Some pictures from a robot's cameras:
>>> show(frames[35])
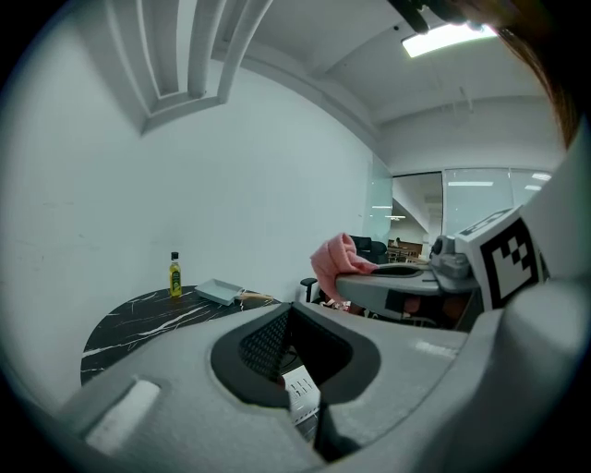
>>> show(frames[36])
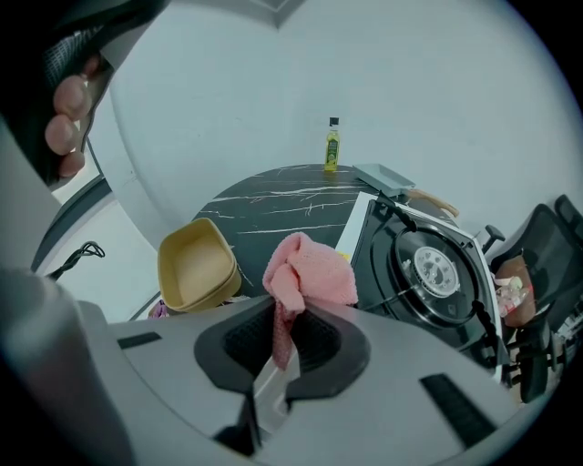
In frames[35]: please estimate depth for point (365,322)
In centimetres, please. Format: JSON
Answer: {"answer_cm": 6.9}
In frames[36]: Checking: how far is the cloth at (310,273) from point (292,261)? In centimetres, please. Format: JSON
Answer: {"answer_cm": 1.6}
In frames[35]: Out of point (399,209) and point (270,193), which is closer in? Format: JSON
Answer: {"answer": "point (270,193)"}
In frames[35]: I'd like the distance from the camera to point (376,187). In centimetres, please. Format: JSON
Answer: {"answer_cm": 192.6}
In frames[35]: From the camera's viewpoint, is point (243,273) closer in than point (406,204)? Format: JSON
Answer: {"answer": true}
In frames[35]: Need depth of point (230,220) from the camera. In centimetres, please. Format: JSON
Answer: {"answer_cm": 93.9}
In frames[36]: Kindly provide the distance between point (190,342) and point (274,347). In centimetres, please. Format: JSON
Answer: {"answer_cm": 7.2}
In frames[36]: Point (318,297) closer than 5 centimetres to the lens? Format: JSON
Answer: {"answer": false}
